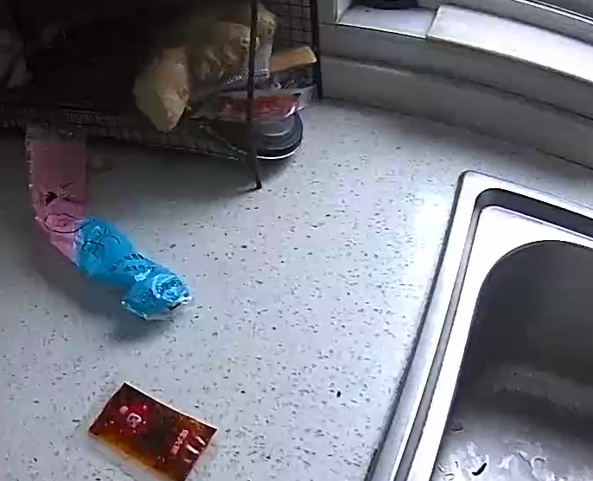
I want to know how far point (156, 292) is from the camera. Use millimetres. I'd estimate 305 millimetres.
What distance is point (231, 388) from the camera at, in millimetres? Estimated at 286 millimetres.
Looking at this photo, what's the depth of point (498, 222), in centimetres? The camera is 37.8 centimetres from point (498, 222).
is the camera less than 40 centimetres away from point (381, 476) yes
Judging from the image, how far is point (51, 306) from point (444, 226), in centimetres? Close to 28.1 centimetres.
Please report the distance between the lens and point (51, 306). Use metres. Estimated at 0.334 metres.
